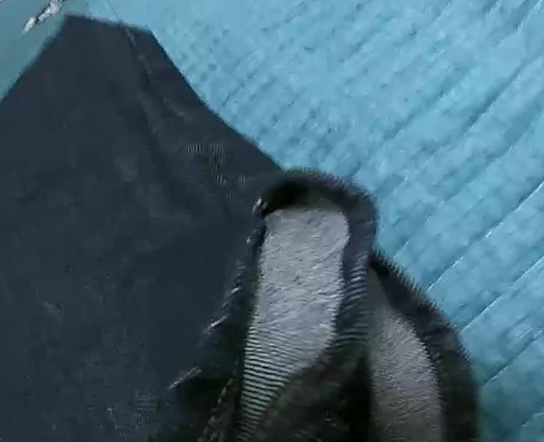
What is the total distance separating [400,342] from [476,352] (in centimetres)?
2.5

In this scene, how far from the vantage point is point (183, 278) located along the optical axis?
195 mm

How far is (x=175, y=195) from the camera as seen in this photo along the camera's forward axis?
219mm

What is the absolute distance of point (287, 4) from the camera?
0.259 metres

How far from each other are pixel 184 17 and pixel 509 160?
9.94 inches

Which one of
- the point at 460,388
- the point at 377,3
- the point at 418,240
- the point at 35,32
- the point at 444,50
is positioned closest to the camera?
the point at 460,388

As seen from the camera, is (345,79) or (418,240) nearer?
(418,240)

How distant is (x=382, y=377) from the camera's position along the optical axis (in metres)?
0.137

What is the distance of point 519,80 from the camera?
16.7 centimetres

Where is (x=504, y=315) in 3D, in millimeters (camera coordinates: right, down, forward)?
(75, 27, 135)

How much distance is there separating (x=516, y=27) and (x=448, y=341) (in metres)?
0.141

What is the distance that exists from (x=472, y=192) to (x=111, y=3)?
412 millimetres

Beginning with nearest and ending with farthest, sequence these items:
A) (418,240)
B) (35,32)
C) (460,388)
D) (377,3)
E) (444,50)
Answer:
(460,388) → (418,240) → (444,50) → (377,3) → (35,32)

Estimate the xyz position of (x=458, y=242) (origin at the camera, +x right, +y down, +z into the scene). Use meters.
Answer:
(0.064, 0.005, 0.152)

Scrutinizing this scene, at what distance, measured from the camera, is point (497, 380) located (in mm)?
128

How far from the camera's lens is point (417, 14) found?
204mm

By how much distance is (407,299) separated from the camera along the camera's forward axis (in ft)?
0.484

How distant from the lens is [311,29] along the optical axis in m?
0.238

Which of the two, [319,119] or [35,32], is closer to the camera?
[319,119]

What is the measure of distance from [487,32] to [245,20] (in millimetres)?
148

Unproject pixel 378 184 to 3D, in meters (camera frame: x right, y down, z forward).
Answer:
(0.041, -0.015, 0.178)

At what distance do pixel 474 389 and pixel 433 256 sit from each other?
0.047 m

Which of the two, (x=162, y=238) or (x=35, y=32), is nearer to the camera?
(x=162, y=238)
